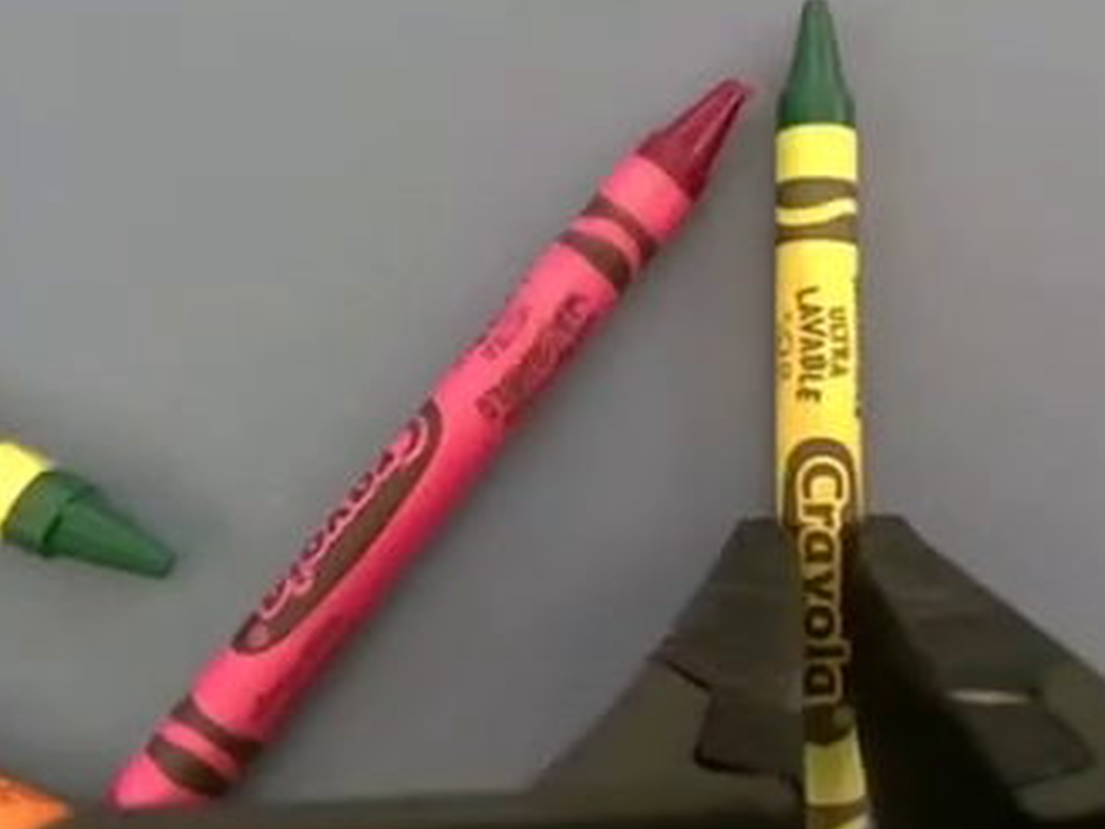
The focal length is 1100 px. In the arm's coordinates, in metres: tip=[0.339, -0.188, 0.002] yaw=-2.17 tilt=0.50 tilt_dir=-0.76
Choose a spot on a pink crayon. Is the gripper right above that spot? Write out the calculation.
Pink crayon: at (436, 473)
Going straight down, the gripper lands at: (817, 587)
Offset right in the image: about -0.038 m
Offset up in the image: about 0.011 m
Image right, in the arm's axes = (cos(yaw), sin(yaw)) = (cos(-2.17), sin(-2.17)) = (-0.564, -0.826)
Image up, in the arm's axes = (-sin(yaw), cos(yaw)) = (0.826, -0.564)
Move = offset right * image right + offset up * image up = -0.038 * (-0.564, -0.826) + 0.011 * (0.826, -0.564) = (0.031, 0.025) m
Target = tip + move = (0.339, -0.188) + (0.031, 0.025) = (0.370, -0.163) m
Length of the move = sqrt(0.031^2 + 0.025^2) = 0.040 m
Lined up (within 0.02 m)? 0.040 >= 0.02, so no
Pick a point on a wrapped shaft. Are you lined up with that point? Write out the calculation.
Wrapped shaft: at (816, 527)
Going straight down, the gripper lands at: (817, 587)
Offset right in the image: about -0.002 m
Offset up in the image: about 0.006 m
Image right, in the arm's axes = (cos(yaw), sin(yaw)) = (cos(-2.17), sin(-2.17)) = (-0.564, -0.826)
Image up, in the arm's axes = (-sin(yaw), cos(yaw)) = (0.826, -0.564)
Move = offset right * image right + offset up * image up = -0.002 * (-0.564, -0.826) + 0.006 * (0.826, -0.564) = (0.006, -0.002) m
Target = tip + move = (0.339, -0.188) + (0.006, -0.002) = (0.345, -0.190) m
Length of the move = sqrt(0.006^2 + (-0.002)^2) = 0.006 m
Lined up (within 0.02 m)? 0.006 < 0.02, so yes
